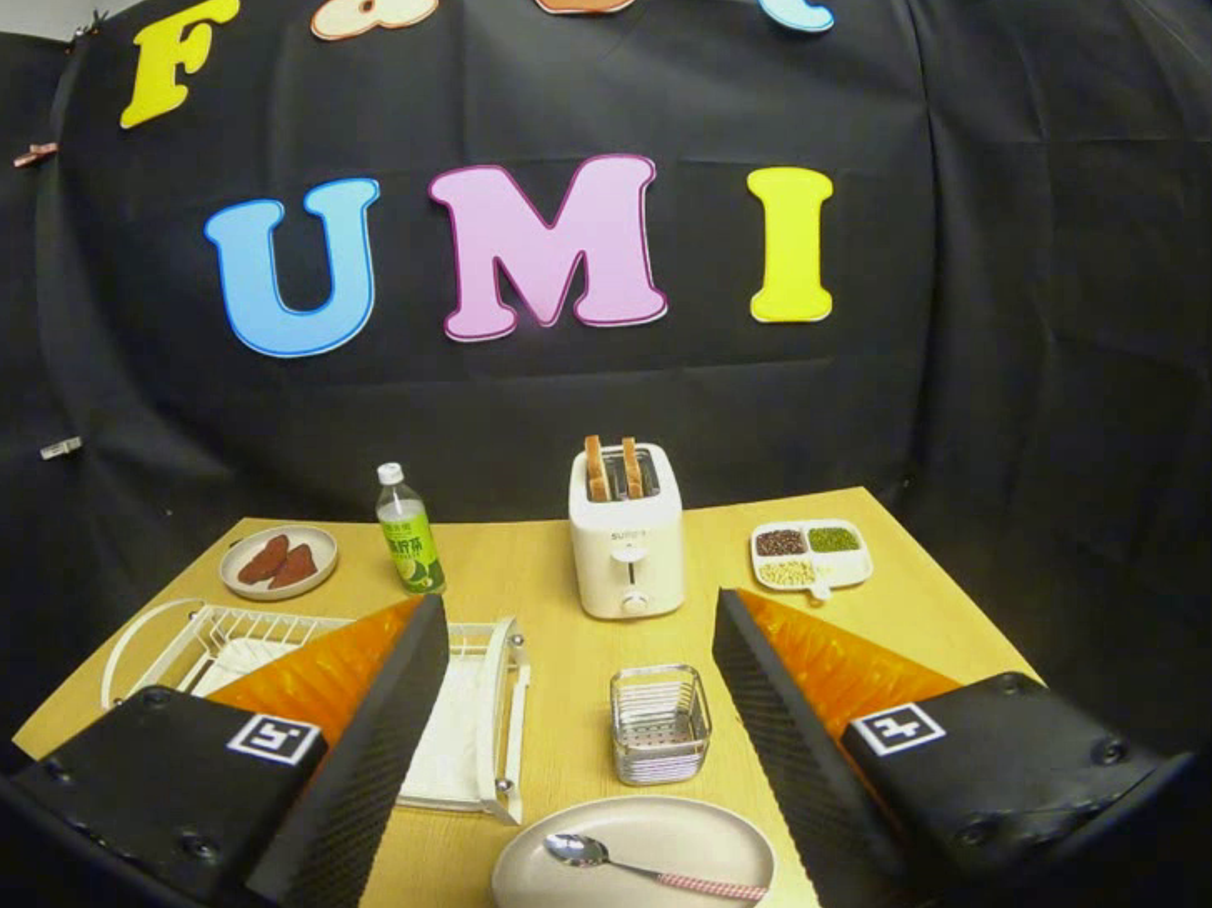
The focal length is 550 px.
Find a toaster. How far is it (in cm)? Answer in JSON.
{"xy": [626, 528], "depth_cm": 54.3}
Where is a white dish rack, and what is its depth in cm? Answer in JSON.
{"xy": [232, 640], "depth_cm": 50.3}
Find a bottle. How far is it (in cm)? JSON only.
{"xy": [404, 520], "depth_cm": 61.0}
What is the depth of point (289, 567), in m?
0.668
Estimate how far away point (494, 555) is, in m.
0.750
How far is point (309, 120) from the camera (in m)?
0.695
